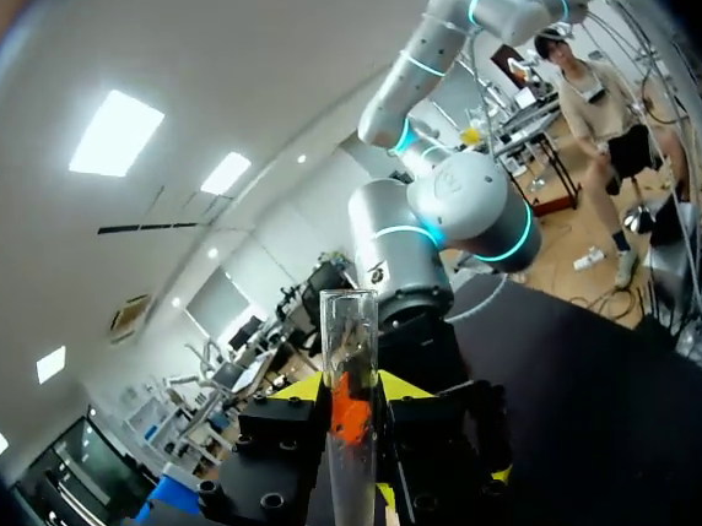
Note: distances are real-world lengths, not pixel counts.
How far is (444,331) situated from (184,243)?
12.937 ft

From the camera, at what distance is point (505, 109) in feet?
10.97

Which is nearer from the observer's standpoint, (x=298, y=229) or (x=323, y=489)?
(x=323, y=489)

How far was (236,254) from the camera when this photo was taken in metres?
5.22

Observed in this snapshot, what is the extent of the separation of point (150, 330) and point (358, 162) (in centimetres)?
552.8

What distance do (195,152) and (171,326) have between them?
4.56m

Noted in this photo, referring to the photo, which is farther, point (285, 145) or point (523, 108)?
point (285, 145)

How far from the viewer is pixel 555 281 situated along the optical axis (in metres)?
1.29

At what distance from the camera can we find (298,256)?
17.125ft

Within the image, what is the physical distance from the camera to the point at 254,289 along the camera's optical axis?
5.34m

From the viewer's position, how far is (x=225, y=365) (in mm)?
2073

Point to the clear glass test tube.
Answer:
[349,461]

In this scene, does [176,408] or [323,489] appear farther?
[176,408]

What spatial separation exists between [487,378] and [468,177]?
0.32 m

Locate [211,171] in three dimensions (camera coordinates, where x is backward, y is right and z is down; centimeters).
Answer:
(-249.9, -155.2, -105.2)

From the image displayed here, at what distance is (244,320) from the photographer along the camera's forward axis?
17.756 feet

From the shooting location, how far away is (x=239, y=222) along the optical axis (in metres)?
4.35

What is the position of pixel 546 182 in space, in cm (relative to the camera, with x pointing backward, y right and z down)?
(-232.9, 229.8, -99.0)
